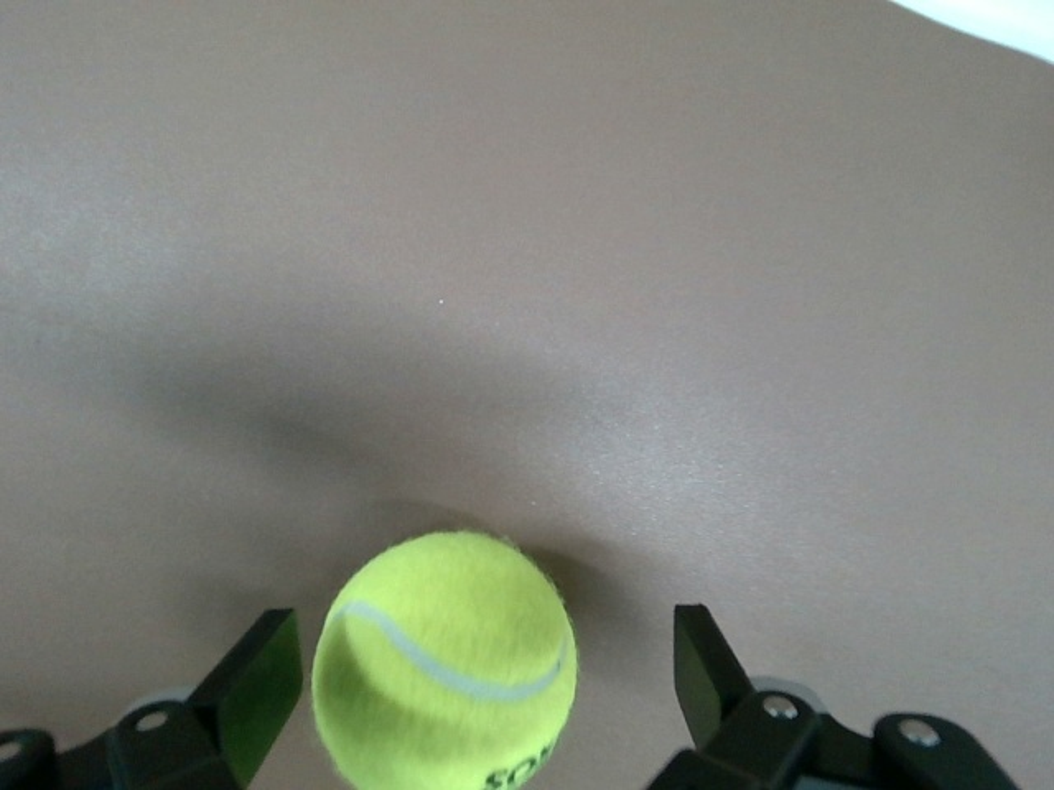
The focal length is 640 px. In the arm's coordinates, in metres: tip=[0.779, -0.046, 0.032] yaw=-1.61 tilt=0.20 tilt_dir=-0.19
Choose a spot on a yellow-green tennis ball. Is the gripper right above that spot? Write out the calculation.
Yellow-green tennis ball: at (445, 675)
Going straight down, the gripper lands at: (489, 629)
Error right in the picture ≈ -0.010 m
Error up in the picture ≈ -0.004 m
Picture right, in the arm's axes = (cos(yaw), sin(yaw)) = (cos(-1.61), sin(-1.61)) = (-0.039, -0.999)
Picture up, in the arm's axes = (-sin(yaw), cos(yaw)) = (0.999, -0.039)
Move = error right × picture right + error up × picture up = -0.010 × (-0.039, -0.999) + (-0.004) × (0.999, -0.039) = (-0.004, 0.010) m
Goal = tip + move = (0.779, -0.046) + (-0.004, 0.010) = (0.775, -0.036) m
Distance to move = √((-0.004)² + 0.010²) = 0.011 m
Lined up (within 0.02 m)? 0.011 < 0.02, so yes
